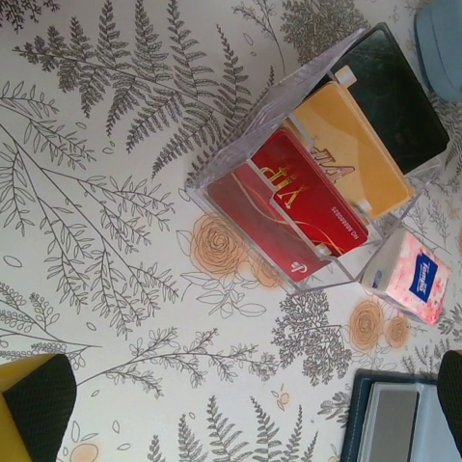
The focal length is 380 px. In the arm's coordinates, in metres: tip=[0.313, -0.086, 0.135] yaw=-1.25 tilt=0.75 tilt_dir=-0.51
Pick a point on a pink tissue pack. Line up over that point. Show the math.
Pink tissue pack: at (409, 280)
Where the gripper would land: (121, 306)
Gap right in the picture ≈ 0.204 m
Gap up in the picture ≈ 0.001 m
Picture right, in the arm's axes = (cos(yaw), sin(yaw)) = (cos(-1.25), sin(-1.25)) = (0.315, -0.949)
Picture up, in the arm's axes = (-sin(yaw), cos(yaw)) = (0.949, 0.315)
Move = gap right · picture right + gap up · picture up = 0.204 · (0.315, -0.949) + 0.001 · (0.949, 0.315) = (0.065, -0.193) m
Target = tip + move = (0.313, -0.086) + (0.065, -0.193) = (0.378, -0.279) m
Distance to move = √(0.065² + (-0.193)²) = 0.204 m
Lined up to begin with (within 0.02 m)? 0.204 ≥ 0.02, so no
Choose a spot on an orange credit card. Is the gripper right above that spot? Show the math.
Orange credit card: at (351, 159)
Where the gripper would land: (121, 306)
Gap right in the picture ≈ 0.115 m
Gap up in the picture ≈ 0.078 m
Picture right, in the arm's axes = (cos(yaw), sin(yaw)) = (cos(-1.25), sin(-1.25)) = (0.315, -0.949)
Picture up, in the arm's axes = (-sin(yaw), cos(yaw)) = (0.949, 0.315)
Move = gap right · picture right + gap up · picture up = 0.115 · (0.315, -0.949) + 0.078 · (0.949, 0.315) = (0.110, -0.085) m
Target = tip + move = (0.313, -0.086) + (0.110, -0.085) = (0.423, -0.171) m
Distance to move = √(0.110² + (-0.085)²) = 0.139 m
Lined up (within 0.02 m)? 0.139 ≥ 0.02, so no
